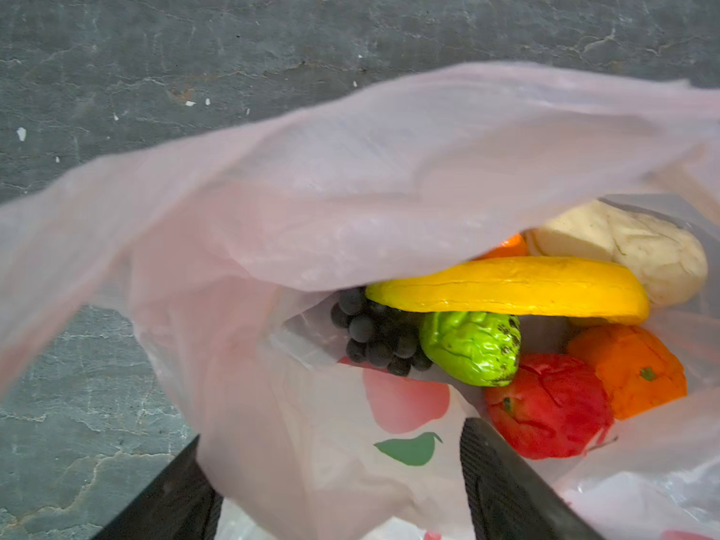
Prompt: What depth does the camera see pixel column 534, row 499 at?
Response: 6.6 centimetres from the camera.

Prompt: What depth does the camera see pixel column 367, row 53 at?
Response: 27.6 centimetres from the camera.

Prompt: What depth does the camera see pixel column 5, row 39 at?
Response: 24.1 centimetres from the camera.

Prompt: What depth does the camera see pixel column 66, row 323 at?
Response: 23.0 centimetres from the camera.

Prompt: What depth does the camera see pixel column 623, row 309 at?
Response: 19.8 centimetres from the camera.

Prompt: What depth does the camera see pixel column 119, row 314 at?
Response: 23.5 centimetres from the camera.

